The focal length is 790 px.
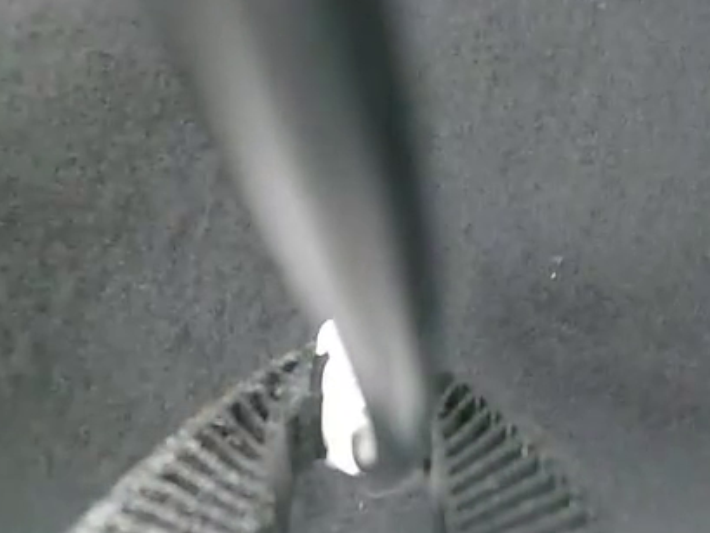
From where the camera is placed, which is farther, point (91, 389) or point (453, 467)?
point (91, 389)

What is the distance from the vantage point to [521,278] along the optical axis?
184mm

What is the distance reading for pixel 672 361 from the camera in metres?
0.183

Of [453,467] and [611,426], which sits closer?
[453,467]

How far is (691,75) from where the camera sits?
18.1 cm

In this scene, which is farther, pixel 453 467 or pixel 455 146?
pixel 455 146

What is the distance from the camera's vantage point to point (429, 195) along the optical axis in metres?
0.181

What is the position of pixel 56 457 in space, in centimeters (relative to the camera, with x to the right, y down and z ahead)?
(-6.8, 4.4, 18.9)

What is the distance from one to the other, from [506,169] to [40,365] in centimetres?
11.7

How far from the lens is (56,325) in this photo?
0.188m

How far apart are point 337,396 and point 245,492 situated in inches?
1.14

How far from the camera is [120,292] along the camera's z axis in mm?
187

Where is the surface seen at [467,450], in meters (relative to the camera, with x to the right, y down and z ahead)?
(0.014, 0.023, 0.099)

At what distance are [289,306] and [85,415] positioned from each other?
0.053 m

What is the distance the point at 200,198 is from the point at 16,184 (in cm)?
4.2

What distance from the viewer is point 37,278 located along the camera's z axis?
18.8cm

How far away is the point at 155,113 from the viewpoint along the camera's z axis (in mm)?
186

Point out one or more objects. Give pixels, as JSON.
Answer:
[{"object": "dark cable", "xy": [315, 167]}]
